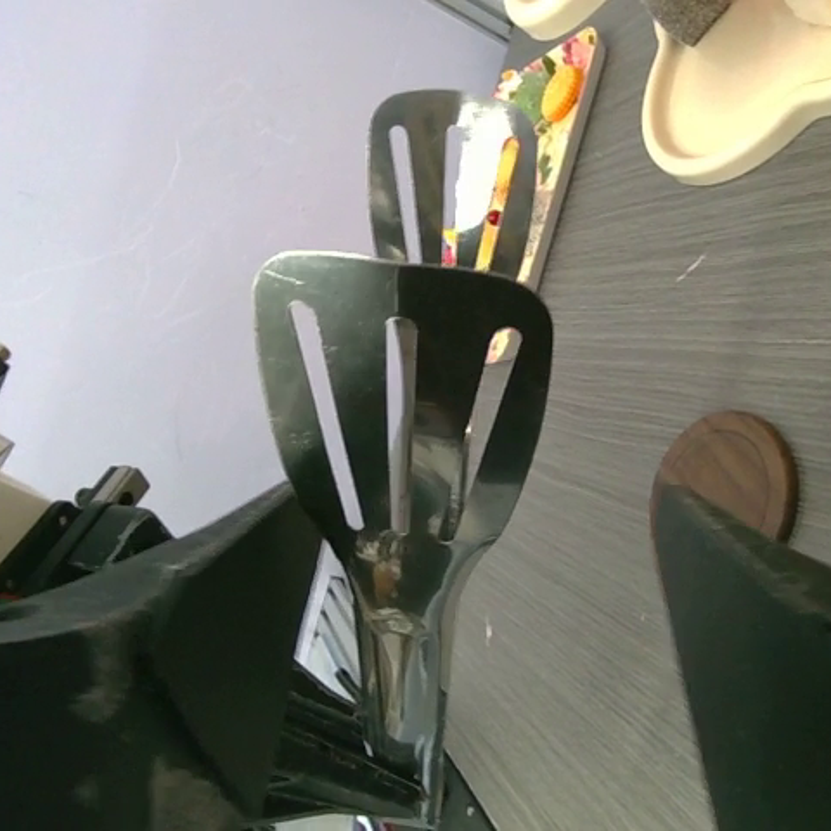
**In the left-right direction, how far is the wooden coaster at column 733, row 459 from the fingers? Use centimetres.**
Right by 11.6 cm

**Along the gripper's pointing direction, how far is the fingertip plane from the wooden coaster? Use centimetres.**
~11.3 cm

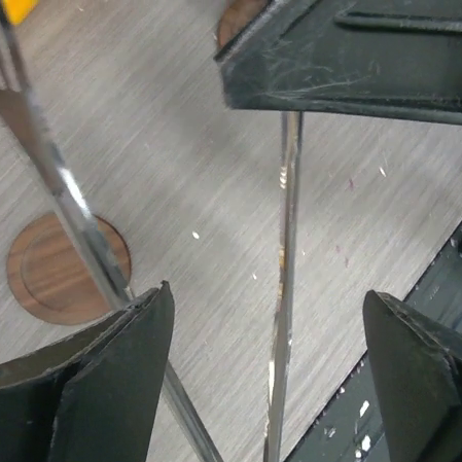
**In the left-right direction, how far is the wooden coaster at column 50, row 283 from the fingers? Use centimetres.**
Left by 17.3 cm

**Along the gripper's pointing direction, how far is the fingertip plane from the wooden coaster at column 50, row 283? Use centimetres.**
~9.8 cm

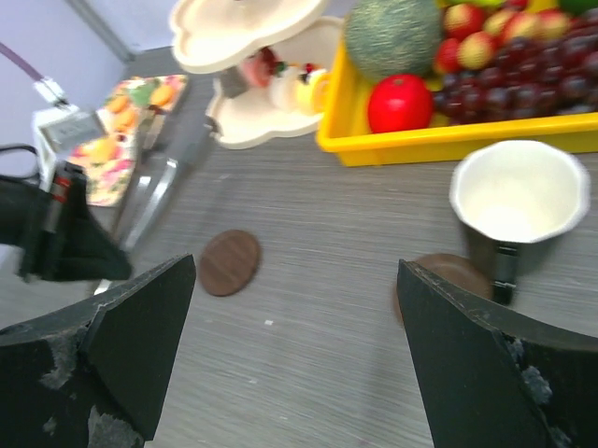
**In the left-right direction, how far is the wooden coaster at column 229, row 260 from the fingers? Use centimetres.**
Left by 8.7 cm

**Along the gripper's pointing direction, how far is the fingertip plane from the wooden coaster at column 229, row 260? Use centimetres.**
~17.6 cm

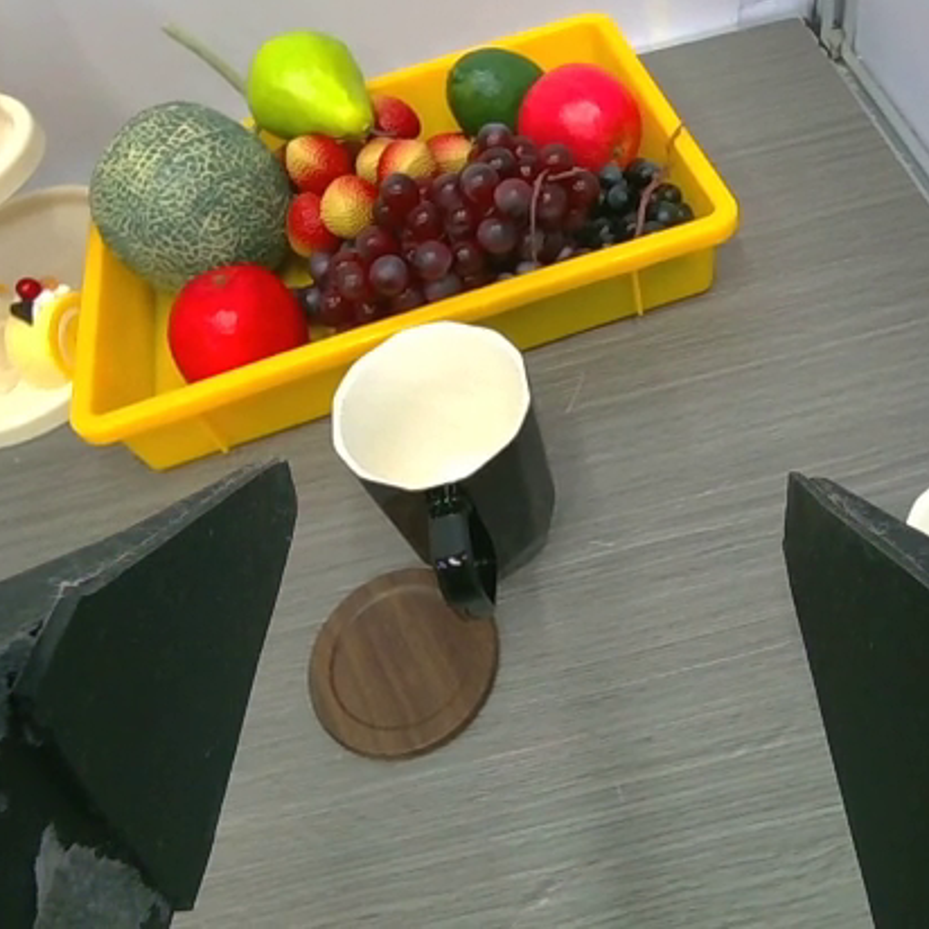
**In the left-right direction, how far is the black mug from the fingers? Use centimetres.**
Left by 4.7 cm

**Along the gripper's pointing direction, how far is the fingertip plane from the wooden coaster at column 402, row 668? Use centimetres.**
~7.7 cm

